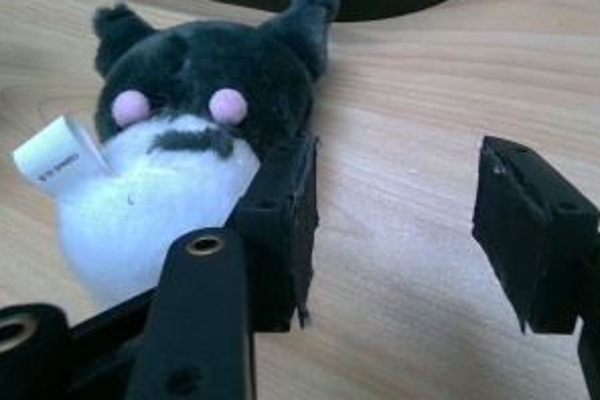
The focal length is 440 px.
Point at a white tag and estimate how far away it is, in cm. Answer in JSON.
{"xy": [59, 157], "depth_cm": 9.7}
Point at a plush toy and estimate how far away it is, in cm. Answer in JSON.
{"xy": [187, 130], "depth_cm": 11.6}
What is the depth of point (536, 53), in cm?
18.2
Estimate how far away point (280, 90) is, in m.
0.141
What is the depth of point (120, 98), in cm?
12.2
